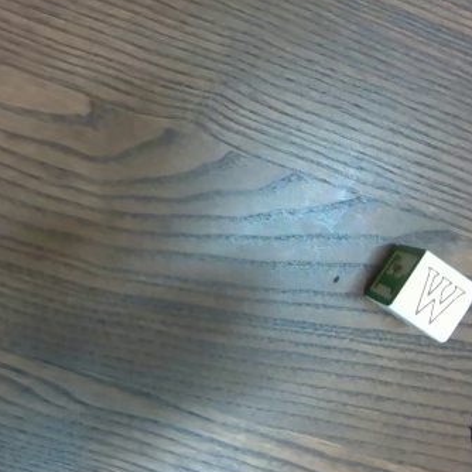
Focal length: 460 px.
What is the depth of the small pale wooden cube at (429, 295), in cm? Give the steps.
Real span ≈ 3.9 cm
Endpoints: (385, 265), (462, 317)
Span in pixels = √((462 - 385)² + (317 - 265)²) = 93 px
Distance = focal length · real span / span in pixels = 460 · 3.9 / 93 = 19.3 cm
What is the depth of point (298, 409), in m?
0.225
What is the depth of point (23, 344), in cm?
21.0
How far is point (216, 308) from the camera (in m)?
0.218
